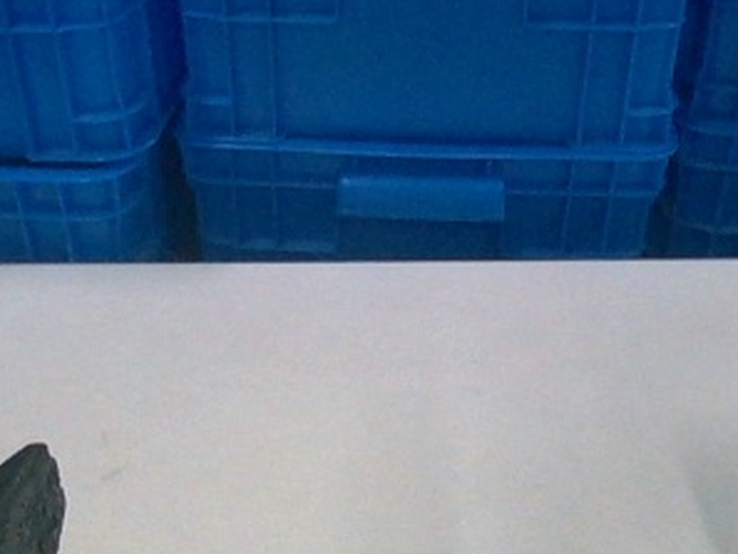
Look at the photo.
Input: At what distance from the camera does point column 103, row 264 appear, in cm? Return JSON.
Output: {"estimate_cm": 60}
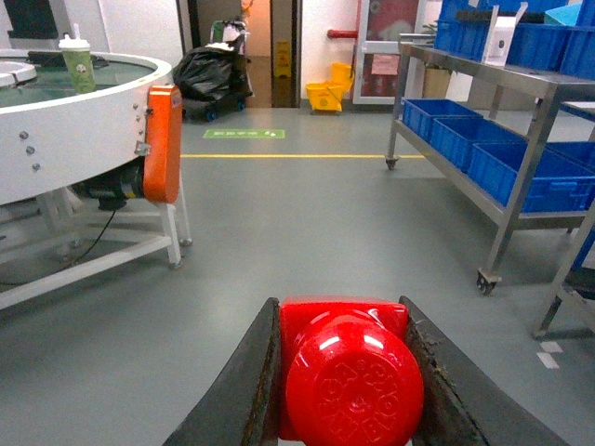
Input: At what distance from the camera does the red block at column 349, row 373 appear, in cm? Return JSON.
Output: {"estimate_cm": 7}
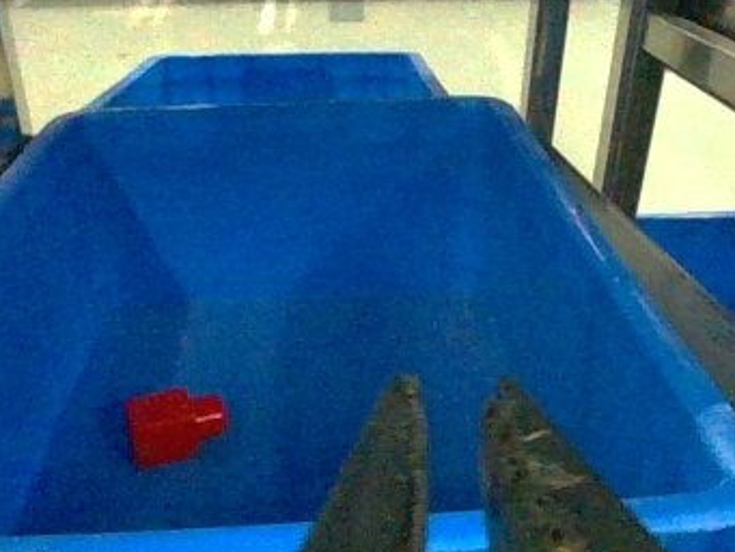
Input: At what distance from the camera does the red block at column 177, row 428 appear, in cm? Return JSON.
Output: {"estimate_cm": 53}
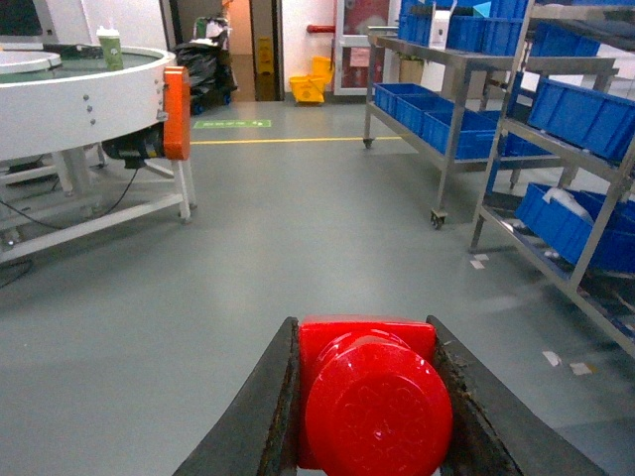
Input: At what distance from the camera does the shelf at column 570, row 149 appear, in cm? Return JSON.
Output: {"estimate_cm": 138}
